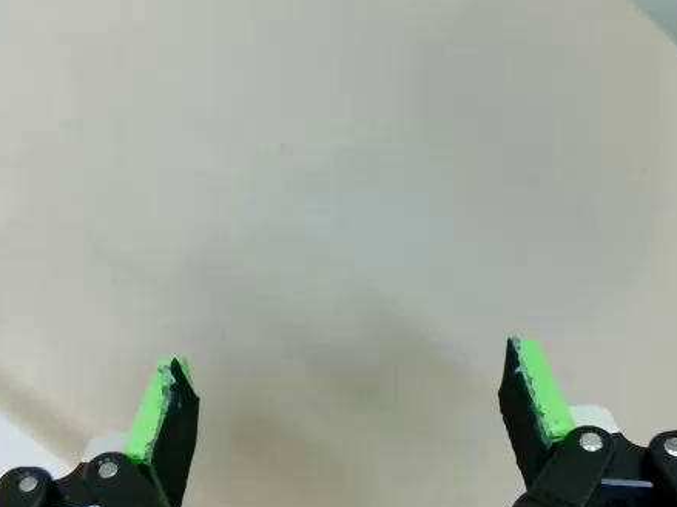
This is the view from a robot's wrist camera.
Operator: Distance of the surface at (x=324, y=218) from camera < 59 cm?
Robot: yes
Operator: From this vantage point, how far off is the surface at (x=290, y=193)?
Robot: 24.3 cm
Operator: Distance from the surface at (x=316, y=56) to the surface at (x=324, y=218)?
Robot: 7.7 cm
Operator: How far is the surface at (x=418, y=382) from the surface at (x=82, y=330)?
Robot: 15.0 cm
